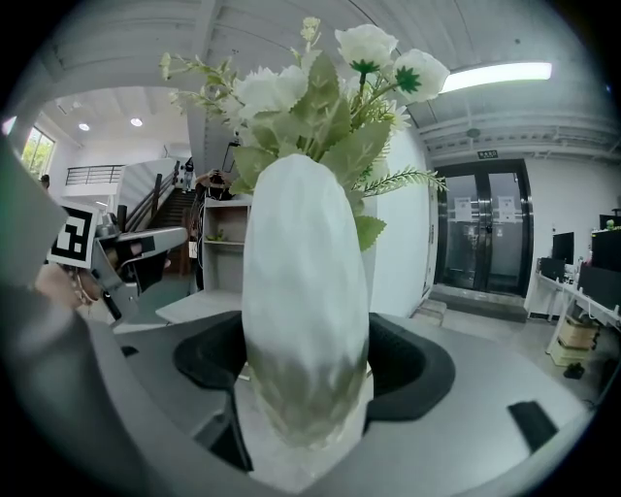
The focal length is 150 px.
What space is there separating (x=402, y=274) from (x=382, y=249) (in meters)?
0.45

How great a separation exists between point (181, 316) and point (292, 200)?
2.678ft

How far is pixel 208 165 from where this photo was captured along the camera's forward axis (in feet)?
9.70

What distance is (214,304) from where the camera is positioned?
0.68 meters

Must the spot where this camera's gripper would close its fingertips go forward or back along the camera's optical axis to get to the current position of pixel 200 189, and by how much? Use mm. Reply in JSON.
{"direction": "forward", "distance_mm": 1403}

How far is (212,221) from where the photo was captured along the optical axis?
0.82 metres

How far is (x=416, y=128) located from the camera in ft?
4.82

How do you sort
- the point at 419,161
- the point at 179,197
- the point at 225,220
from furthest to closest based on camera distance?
the point at 179,197 > the point at 419,161 > the point at 225,220

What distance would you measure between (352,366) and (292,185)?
0.293 ft

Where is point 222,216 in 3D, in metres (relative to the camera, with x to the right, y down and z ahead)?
(-0.576, -0.186, 0.862)

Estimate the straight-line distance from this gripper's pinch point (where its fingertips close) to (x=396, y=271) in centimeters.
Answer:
107.8

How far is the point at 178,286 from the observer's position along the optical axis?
2.01 m

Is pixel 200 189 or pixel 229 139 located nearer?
pixel 200 189

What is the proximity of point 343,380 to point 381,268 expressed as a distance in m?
0.87

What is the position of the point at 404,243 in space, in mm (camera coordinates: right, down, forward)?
(721, -18, 1029)

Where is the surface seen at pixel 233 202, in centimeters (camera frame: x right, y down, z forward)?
(-44.5, -24.7, 76.4)

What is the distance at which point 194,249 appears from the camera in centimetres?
163.3

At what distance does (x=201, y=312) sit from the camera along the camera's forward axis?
57.9 cm

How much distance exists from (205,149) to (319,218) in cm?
370.2

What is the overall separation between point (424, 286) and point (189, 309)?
309.3 cm

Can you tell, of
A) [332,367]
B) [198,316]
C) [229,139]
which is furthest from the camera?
[229,139]

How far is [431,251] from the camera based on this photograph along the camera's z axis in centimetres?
217.3

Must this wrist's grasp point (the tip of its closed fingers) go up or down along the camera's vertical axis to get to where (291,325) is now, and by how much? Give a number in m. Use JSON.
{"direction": "up", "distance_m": 0.021}

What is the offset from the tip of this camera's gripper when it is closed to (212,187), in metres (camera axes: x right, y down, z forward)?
(-1.234, -0.776, 1.456)

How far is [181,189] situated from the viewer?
3541 mm

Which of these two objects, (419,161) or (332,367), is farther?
(419,161)

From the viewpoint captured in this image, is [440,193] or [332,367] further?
[440,193]
